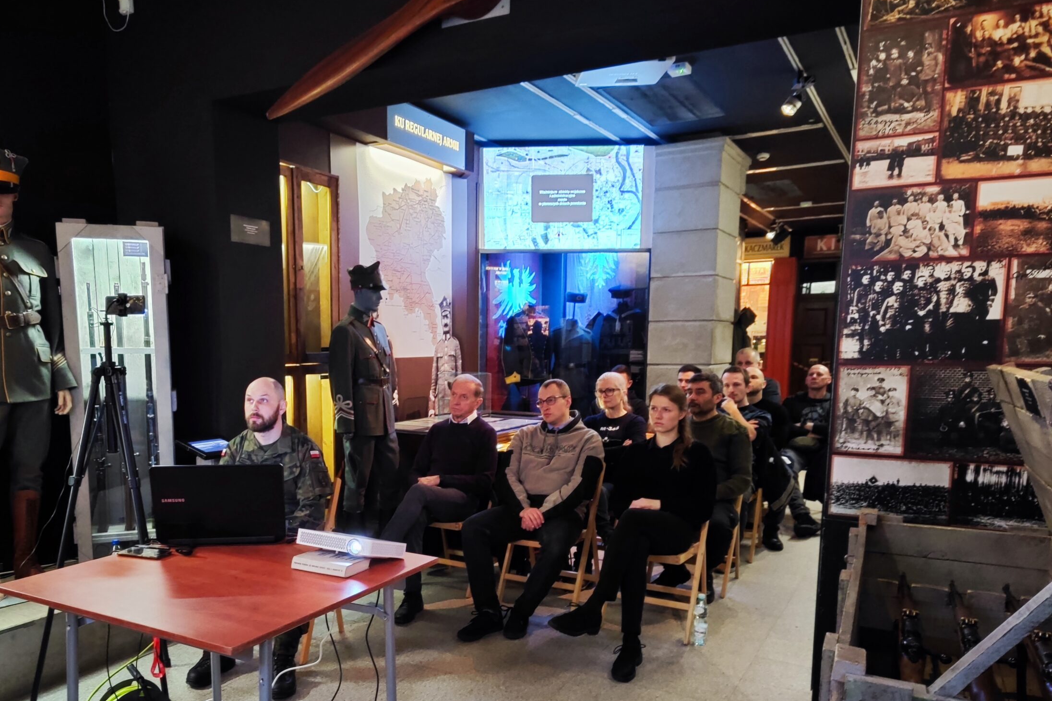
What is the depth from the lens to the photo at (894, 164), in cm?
260.6
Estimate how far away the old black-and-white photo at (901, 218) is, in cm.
260.6
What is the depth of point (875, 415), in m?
2.665
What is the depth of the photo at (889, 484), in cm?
272.0
